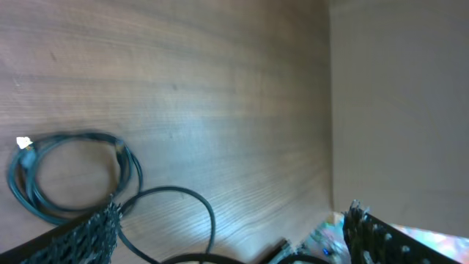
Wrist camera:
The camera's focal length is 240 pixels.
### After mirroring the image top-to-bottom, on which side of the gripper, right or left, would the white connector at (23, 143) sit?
left

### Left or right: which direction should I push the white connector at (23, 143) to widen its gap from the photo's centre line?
left

